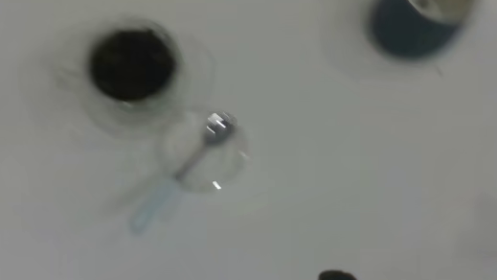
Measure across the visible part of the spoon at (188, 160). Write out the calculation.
True size ≈ 14.6 cm
Edges: (130, 222), (230, 116)
Size in pixels = √((230 − 130)² + (222 − 116)²) = 146 px
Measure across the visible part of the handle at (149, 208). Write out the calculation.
True size ≈ 6.4 cm
Edges: (131, 230), (174, 179)
Size in pixels = √((174 − 131)² + (230 − 179)²) = 67 px
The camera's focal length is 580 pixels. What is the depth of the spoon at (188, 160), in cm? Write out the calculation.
Distance = focal length × true size / size in pixels = 580 × 14.6 / 146 = 58.0 cm
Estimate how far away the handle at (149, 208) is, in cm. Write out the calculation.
Distance = focal length × true size / size in pixels = 580 × 6.4 / 67 = 55.4 cm
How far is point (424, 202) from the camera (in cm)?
58.7
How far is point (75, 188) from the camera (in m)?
0.566
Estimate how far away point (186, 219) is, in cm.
56.6
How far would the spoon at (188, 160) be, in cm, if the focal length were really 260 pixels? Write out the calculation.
Distance = focal length × true size / size in pixels = 260 × 14.6 / 146 = 26.0 cm
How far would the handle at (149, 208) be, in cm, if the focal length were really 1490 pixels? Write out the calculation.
Distance = focal length × true size / size in pixels = 1490 × 6.4 / 67 = 142.3 cm
